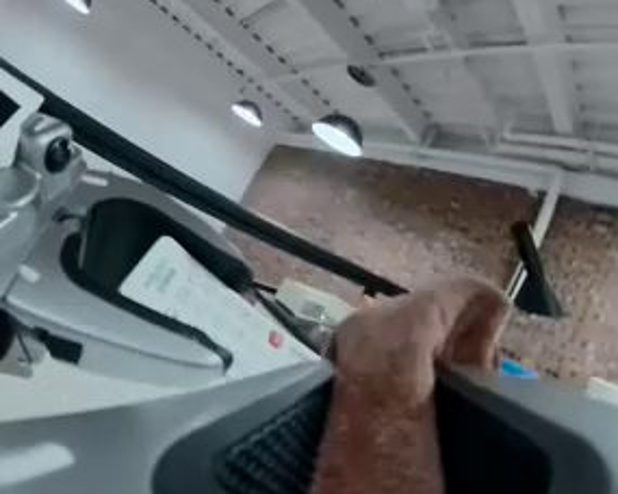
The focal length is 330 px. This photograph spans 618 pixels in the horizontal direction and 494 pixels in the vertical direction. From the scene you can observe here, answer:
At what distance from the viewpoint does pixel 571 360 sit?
6.370 ft

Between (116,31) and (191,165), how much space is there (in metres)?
2.486

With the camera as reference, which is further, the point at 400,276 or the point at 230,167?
the point at 230,167

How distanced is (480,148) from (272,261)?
3.376 meters

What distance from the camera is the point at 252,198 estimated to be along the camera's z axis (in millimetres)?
6527

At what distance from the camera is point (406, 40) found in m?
2.566

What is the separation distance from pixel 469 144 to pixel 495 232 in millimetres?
1193

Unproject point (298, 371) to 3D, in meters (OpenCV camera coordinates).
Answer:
(-0.004, 0.037, 0.098)

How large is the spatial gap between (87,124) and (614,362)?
3.145 m

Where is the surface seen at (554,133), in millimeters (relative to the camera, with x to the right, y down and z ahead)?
(2096, -969, 2201)

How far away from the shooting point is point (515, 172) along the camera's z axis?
2713 mm

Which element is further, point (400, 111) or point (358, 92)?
point (358, 92)

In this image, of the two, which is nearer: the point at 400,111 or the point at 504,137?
the point at 504,137

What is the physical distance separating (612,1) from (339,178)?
3.977 meters

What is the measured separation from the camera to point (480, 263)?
2.779 metres

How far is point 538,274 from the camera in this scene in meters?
0.650

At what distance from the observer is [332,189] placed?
4.803 metres

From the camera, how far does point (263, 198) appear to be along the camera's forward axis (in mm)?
6234

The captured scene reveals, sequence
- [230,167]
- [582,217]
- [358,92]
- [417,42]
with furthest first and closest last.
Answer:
[230,167]
[358,92]
[417,42]
[582,217]

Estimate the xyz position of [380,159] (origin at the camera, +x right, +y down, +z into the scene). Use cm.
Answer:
(96.4, -121.2, 430.6)

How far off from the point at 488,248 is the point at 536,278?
2407 millimetres

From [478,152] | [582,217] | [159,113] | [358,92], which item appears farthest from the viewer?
[159,113]

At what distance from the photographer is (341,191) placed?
4639mm
